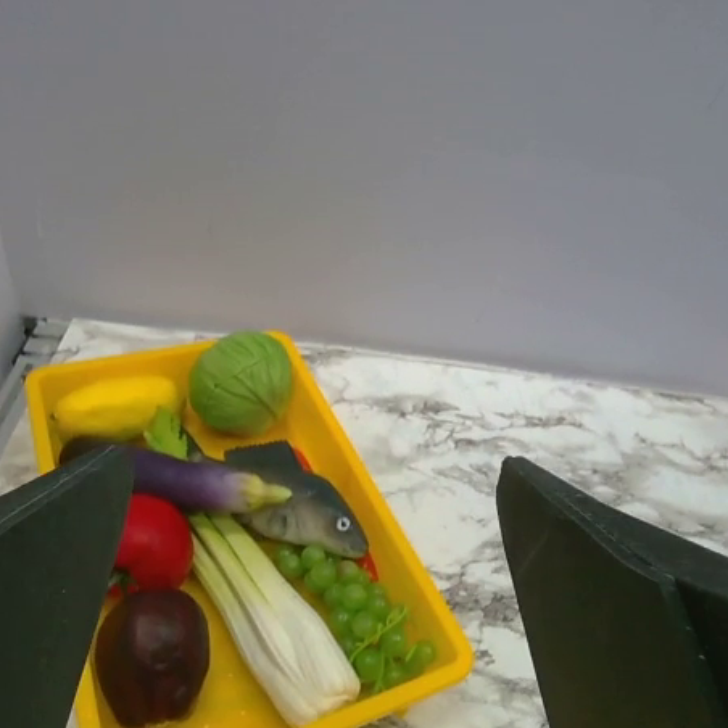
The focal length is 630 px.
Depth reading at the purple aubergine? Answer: 48 cm
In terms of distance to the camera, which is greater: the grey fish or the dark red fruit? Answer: The grey fish
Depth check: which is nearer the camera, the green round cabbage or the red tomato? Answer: The red tomato
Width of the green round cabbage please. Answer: 9 cm
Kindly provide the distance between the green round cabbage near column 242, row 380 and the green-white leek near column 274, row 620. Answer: 20 cm
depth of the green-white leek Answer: 44 cm
